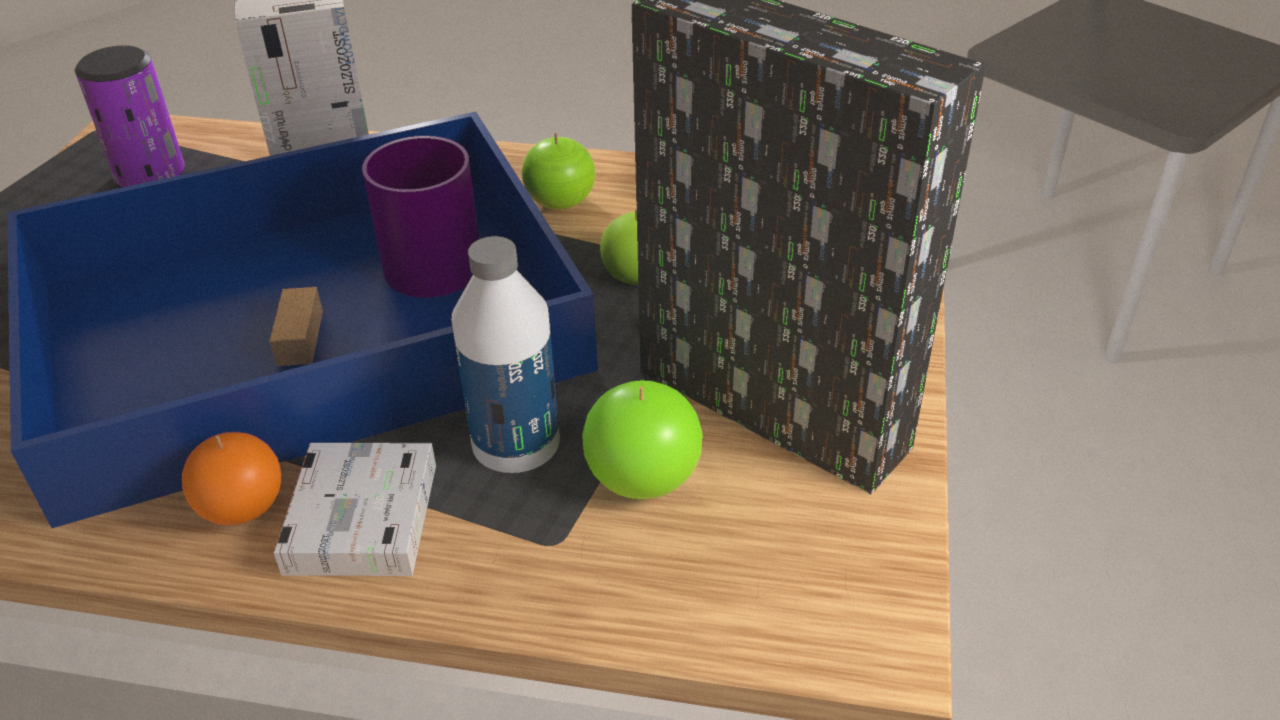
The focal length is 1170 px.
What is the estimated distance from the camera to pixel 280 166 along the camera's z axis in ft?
3.343

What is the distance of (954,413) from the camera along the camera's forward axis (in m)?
2.004

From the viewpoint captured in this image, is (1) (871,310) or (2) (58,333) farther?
(2) (58,333)

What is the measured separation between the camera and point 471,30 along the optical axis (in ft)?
10.410

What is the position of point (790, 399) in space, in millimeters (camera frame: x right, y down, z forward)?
(104, 27, 805)

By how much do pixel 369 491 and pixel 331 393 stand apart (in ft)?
0.270

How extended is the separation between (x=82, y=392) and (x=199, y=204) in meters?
0.203

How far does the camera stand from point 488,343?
29.49 inches

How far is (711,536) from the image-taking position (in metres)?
0.779

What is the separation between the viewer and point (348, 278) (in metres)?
0.999

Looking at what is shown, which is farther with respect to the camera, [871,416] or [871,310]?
[871,416]

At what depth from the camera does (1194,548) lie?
1.771m

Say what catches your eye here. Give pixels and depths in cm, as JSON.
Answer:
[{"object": "can", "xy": [130, 114], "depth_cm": 106.2}]

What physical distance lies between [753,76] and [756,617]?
1.082 ft

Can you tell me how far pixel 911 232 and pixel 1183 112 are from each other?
4.667 ft

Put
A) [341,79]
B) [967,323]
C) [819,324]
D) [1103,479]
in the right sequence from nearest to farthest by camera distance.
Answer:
[819,324] < [341,79] < [1103,479] < [967,323]

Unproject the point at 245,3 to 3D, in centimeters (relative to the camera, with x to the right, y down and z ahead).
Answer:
(-35.5, -32.1, 104.8)

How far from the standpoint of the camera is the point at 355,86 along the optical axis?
1.089m
